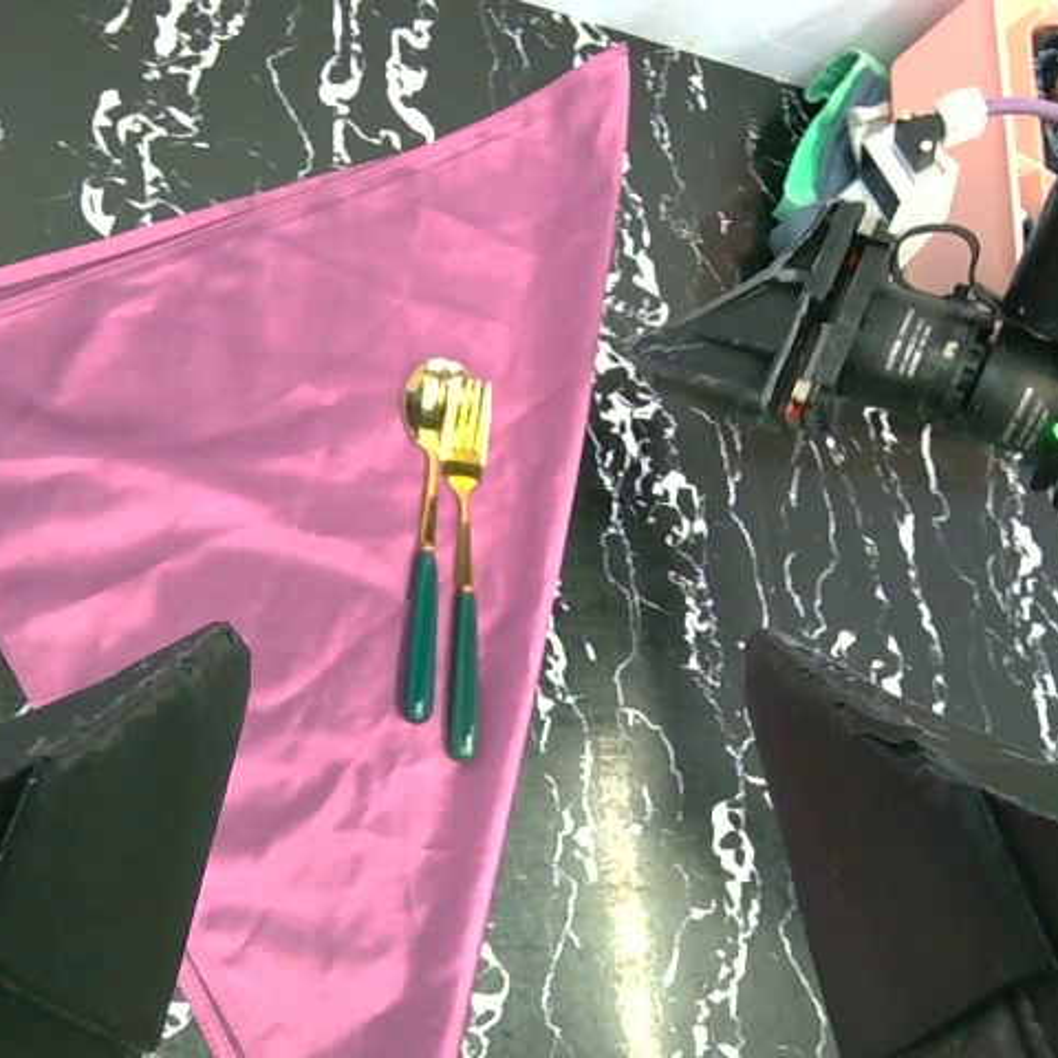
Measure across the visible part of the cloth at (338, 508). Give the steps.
True span ~ 37.4 cm
Edges: (233, 202), (482, 926)
Span in pixels = sqrt((482 - 233)**2 + (926 - 202)**2) = 766 px
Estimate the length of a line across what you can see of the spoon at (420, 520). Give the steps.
True span ~ 18.4 cm
Edges: (403, 714), (436, 358)
Span in pixels = sqrt((436 - 403)**2 + (714 - 358)**2) = 358 px
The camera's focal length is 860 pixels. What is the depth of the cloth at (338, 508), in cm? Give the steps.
Depth = focal length * true span / span in pixels = 860 * 37.4 / 766 = 42.0 cm
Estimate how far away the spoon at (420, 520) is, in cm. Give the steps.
Depth = focal length * true span / span in pixels = 860 * 18.4 / 358 = 44.2 cm
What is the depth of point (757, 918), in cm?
47.0
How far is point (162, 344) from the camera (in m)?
0.399
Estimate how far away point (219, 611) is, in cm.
38.5
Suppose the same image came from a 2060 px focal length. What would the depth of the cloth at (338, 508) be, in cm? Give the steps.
Depth = focal length * true span / span in pixels = 2060 * 37.4 / 766 = 100.6 cm
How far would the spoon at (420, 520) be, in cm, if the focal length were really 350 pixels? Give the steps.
Depth = focal length * true span / span in pixels = 350 * 18.4 / 358 = 18.0 cm
